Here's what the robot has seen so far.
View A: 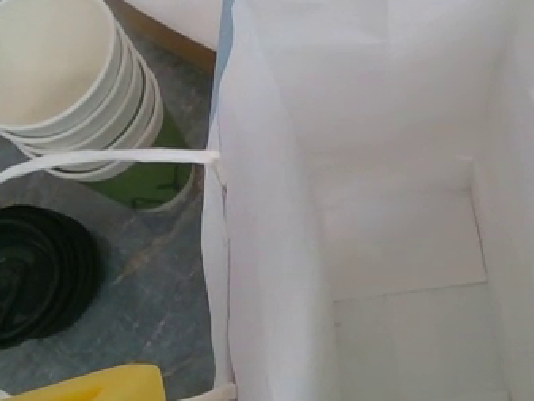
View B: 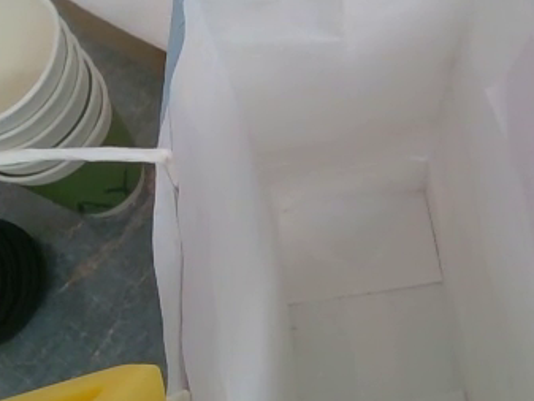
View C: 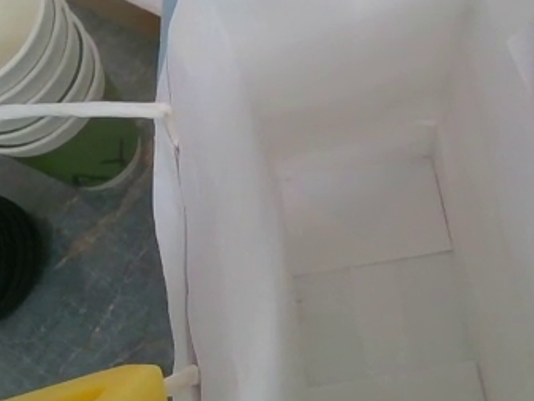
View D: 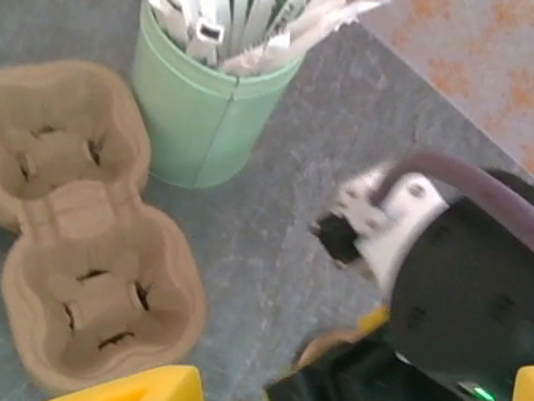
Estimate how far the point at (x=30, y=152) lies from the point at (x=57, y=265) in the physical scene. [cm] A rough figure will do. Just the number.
9
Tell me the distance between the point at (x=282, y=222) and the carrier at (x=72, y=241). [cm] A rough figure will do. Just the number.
18
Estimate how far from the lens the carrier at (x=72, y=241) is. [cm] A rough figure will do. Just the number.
39
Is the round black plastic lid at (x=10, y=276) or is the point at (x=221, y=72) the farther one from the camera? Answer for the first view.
round black plastic lid at (x=10, y=276)
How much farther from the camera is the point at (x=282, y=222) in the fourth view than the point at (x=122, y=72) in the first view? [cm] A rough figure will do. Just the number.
17
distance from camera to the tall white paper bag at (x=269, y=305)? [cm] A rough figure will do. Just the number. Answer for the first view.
23
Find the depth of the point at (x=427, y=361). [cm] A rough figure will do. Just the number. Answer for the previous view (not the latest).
39
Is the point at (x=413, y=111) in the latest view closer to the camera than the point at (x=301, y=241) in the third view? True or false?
false
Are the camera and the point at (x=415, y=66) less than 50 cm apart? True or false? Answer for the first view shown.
true
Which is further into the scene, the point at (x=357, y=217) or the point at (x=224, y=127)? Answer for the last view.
point at (x=224, y=127)
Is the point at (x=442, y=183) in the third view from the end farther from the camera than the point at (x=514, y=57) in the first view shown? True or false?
true
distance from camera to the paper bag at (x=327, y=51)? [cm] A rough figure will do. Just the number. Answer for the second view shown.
25
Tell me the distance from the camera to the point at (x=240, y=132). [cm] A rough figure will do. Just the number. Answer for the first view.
22
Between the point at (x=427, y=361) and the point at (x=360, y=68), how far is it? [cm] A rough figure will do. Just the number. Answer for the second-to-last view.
20
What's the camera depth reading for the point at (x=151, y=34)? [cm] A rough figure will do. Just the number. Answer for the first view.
52
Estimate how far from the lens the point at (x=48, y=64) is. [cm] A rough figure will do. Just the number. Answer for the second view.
32
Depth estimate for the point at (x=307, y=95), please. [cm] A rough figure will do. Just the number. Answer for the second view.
29
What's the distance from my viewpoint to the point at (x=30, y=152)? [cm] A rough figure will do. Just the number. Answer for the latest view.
44
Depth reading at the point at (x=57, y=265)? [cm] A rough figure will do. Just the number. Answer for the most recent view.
41
